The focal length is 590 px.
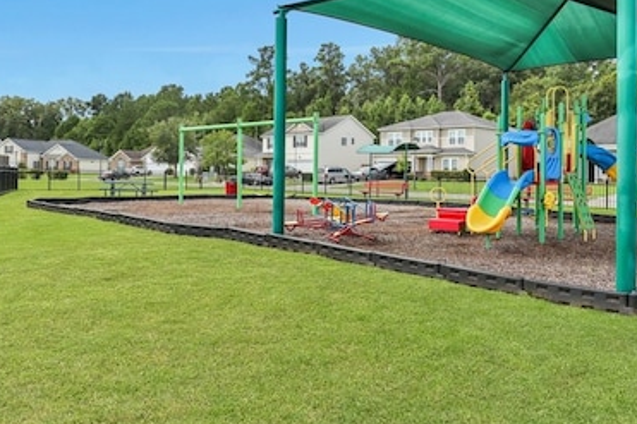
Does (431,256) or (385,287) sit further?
(431,256)

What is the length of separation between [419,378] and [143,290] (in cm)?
410

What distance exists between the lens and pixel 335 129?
59475 millimetres

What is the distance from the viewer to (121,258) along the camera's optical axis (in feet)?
31.6

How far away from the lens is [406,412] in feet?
12.5

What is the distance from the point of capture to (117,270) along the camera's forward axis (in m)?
8.63

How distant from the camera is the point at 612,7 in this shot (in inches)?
392

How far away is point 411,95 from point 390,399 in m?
75.6

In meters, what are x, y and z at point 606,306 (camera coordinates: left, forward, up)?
(-3.10, 6.18, -1.01)

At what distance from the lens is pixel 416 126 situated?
2255 inches

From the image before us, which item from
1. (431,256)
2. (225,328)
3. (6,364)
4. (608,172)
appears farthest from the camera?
(608,172)

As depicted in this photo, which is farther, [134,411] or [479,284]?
[479,284]

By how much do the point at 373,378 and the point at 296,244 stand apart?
20.1 ft

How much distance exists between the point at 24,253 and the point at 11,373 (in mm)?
6134

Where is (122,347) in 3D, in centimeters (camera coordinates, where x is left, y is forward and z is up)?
(163, 519, -112)

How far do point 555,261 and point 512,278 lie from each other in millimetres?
2219

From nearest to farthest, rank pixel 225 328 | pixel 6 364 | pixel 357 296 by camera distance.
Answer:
pixel 6 364 < pixel 225 328 < pixel 357 296

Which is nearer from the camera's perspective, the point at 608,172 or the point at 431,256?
the point at 431,256

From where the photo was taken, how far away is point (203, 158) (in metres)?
55.1

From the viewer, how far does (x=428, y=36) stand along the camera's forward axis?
1269 cm

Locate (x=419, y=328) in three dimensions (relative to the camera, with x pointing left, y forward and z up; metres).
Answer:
(-0.96, 5.58, -1.09)

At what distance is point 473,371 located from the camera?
14.6 feet

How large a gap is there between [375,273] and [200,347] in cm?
357
